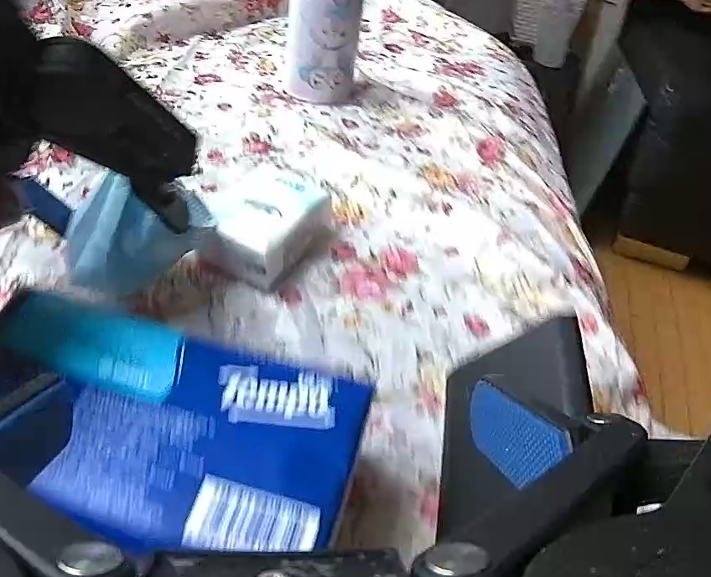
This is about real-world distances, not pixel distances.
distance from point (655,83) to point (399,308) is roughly seventy-eight centimetres
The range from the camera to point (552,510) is seven centimetres.
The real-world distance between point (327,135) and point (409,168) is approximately six centimetres.
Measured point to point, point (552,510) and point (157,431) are fifteen centimetres apart.
